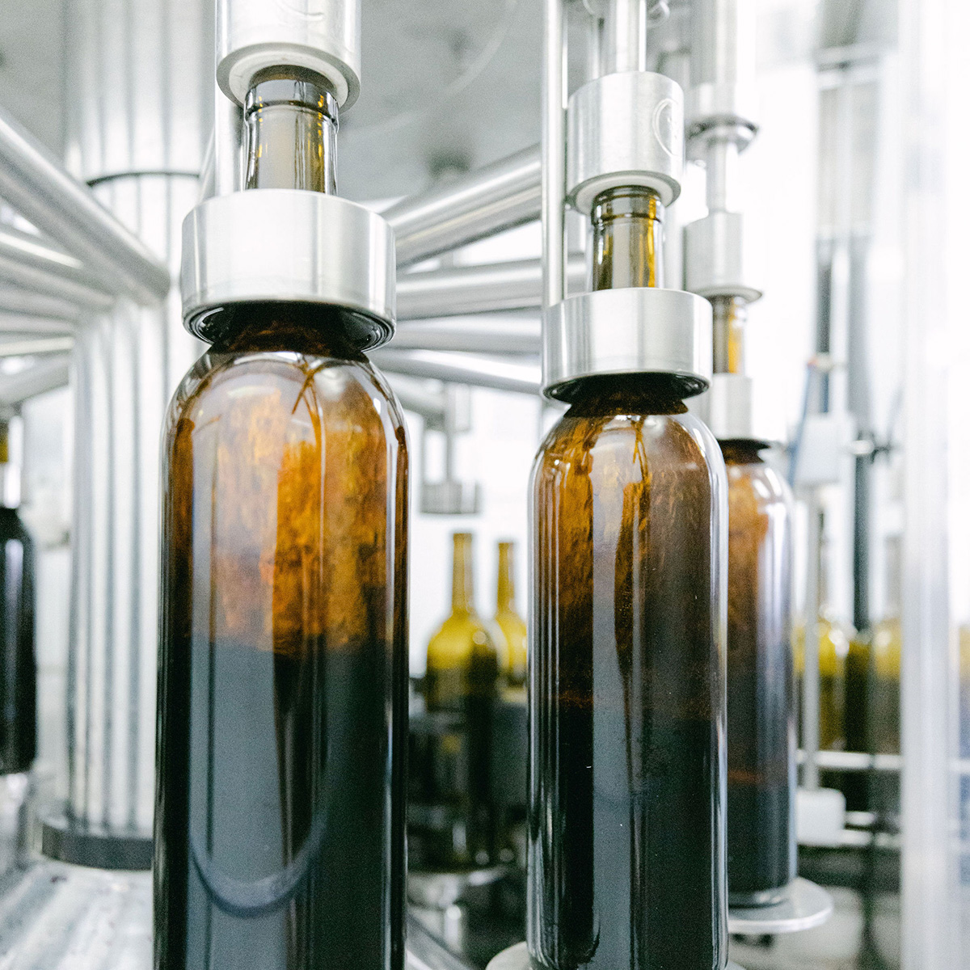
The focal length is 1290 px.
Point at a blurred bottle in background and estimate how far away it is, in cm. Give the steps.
Pixel: (461, 731)
Endpoints: (453, 870), (467, 533)
Span in pixels = sqrt((467 - 453)**2 + (870 - 533)**2) = 337 px
True span ~ 26.9 cm
Distance from the camera = focal length * true span / span in pixels = 1290 * 26.9 / 337 = 103.0 cm
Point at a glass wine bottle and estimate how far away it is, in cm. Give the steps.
Pixel: (760, 677)
Endpoints: (752, 440), (763, 902)
Span in pixels = sqrt((763 - 752)**2 + (902 - 440)**2) = 462 px
True span ~ 22.8 cm
Distance from the camera = focal length * true span / span in pixels = 1290 * 22.8 / 462 = 63.7 cm
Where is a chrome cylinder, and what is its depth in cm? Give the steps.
Pixel: (288, 256)
Endpoints: (183, 248), (393, 263)
Span in pixels = sqrt((393 - 183)**2 + (263 - 248)**2) = 211 px
True span ~ 7.6 cm
Distance from the camera = focal length * true span / span in pixels = 1290 * 7.6 / 211 = 46.5 cm
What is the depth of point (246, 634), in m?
0.470
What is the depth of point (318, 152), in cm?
48.5
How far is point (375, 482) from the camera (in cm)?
49.3
